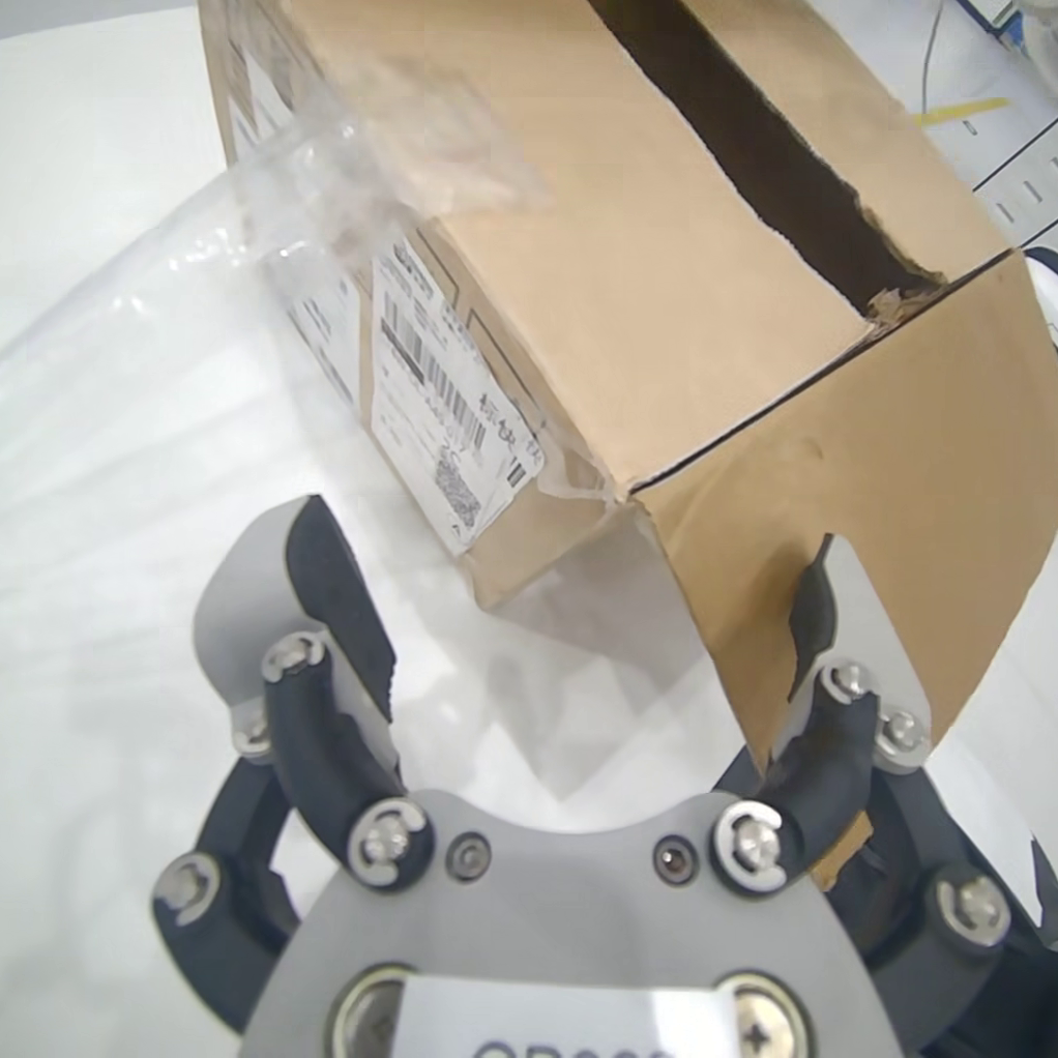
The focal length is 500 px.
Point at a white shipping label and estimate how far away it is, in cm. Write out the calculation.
Position in the image: (462, 448)
Edge pixels: (373, 308), (502, 511)
Size in pixels = sqrt((502 - 373)^2 + (511 - 308)^2) = 241 px
True size: about 7.9 cm
Depth = focal length * true size / size in pixels = 500 * 7.9 / 241 = 16.4 cm
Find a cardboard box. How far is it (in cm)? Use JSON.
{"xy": [757, 323], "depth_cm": 13.7}
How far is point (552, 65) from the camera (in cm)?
14.3
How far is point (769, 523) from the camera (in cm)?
11.9
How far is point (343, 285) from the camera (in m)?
0.171
